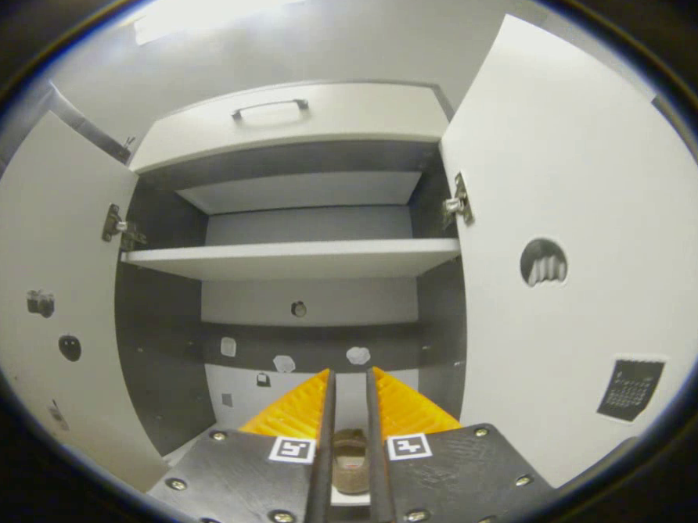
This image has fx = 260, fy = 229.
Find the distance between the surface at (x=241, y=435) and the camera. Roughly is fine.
about 6 centimetres
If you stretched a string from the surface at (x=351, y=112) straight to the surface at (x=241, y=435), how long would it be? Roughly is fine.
about 39 centimetres
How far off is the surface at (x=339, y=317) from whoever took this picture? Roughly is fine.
about 53 centimetres
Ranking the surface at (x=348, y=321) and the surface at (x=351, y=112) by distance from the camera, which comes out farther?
the surface at (x=348, y=321)
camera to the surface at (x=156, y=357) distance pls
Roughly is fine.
about 33 centimetres
